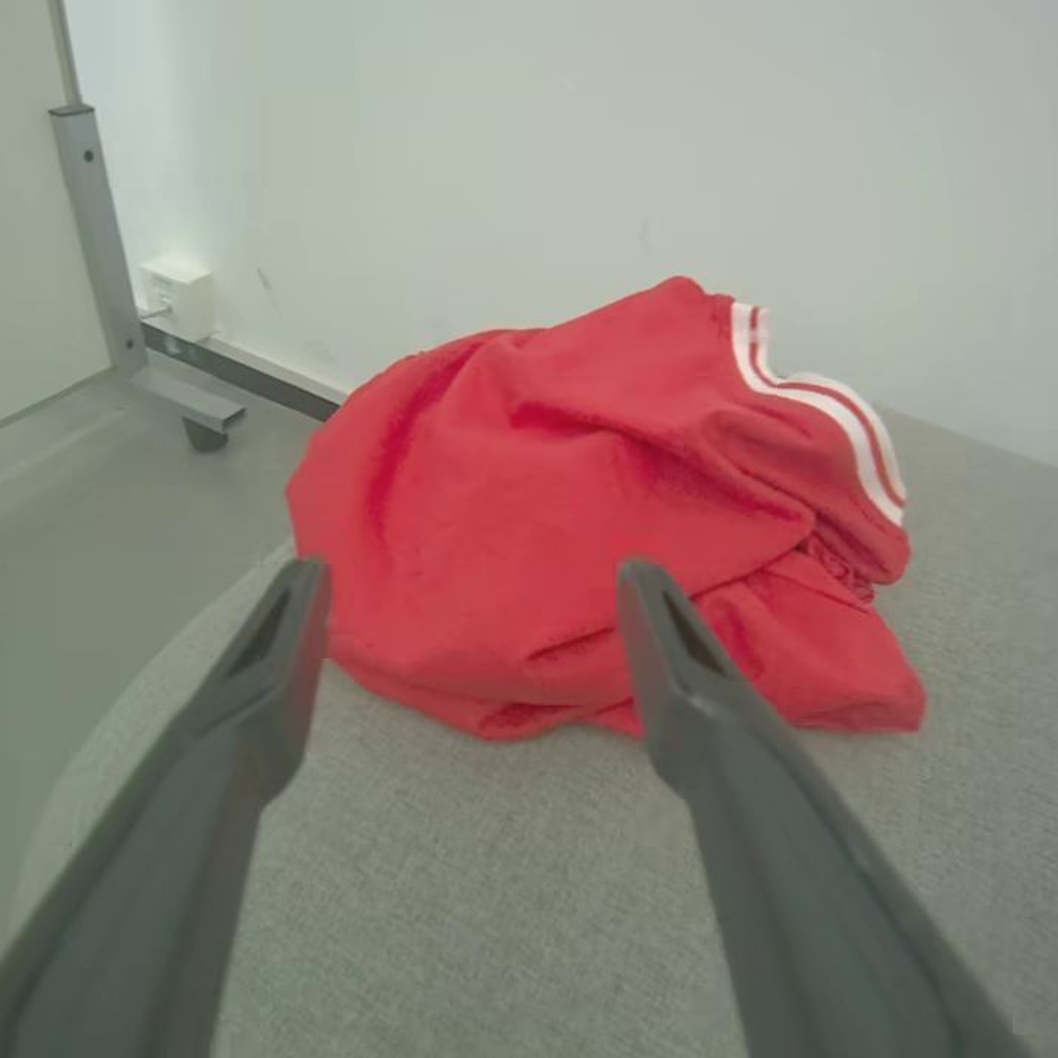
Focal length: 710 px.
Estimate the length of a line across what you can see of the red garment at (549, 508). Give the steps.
True size ≈ 23.8 cm
Edges: (291, 514), (904, 502)
Size in pixels = √((904 - 291)² + (514 - 502)²) = 613 px
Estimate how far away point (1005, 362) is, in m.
0.558
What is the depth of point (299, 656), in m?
0.090
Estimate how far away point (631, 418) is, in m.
0.245
